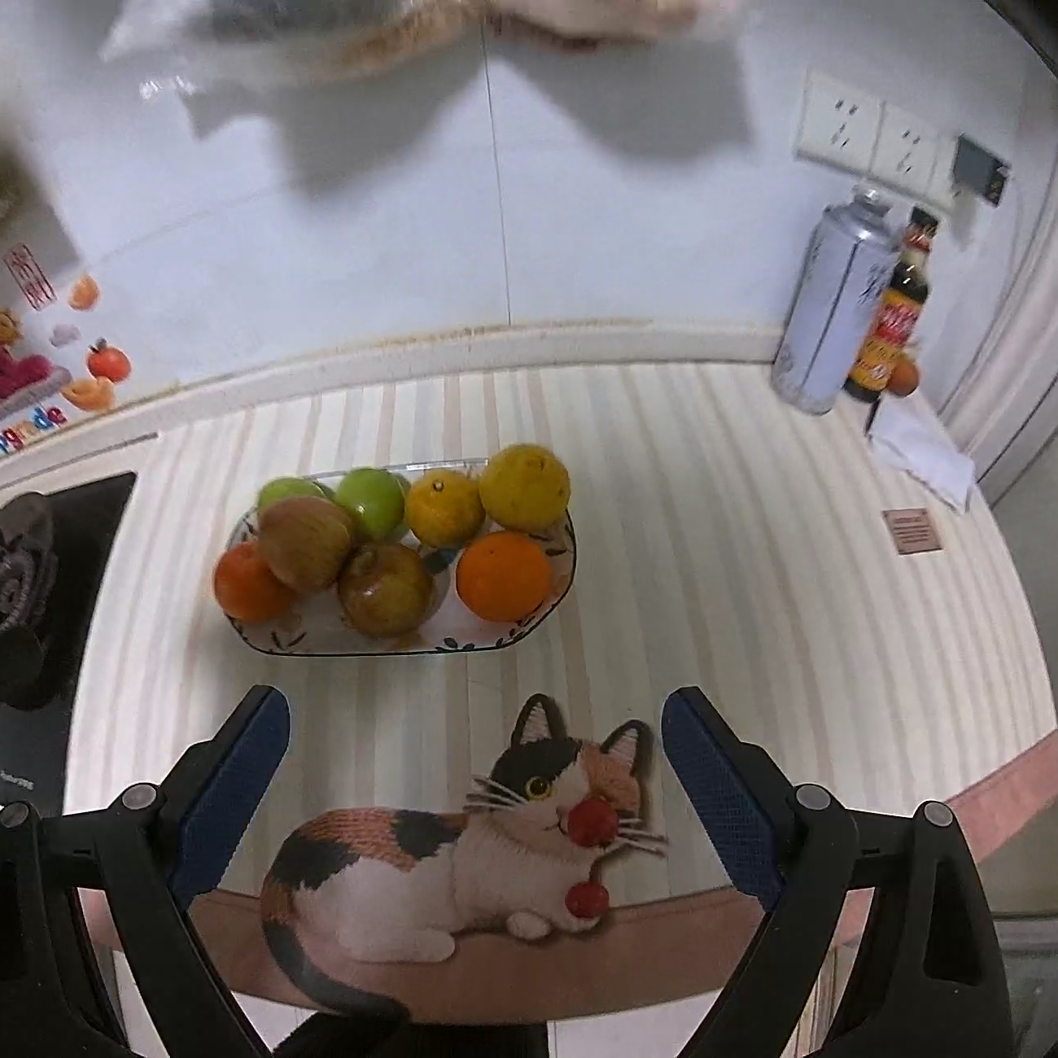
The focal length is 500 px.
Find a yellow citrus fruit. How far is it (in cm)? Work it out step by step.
Pixel: (524, 479)
Opposite edges: (480, 488), (570, 488)
Size in the image = 570 − 480 = 90 px
Actual size ≈ 6.0 cm
Depth = focal length × actual size / size in the image = 500 × 6.0 / 90 = 33.3 cm
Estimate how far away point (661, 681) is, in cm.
32.4
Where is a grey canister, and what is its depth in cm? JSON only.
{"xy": [854, 247], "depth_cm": 26.6}
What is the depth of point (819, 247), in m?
0.302
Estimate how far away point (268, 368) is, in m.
0.478
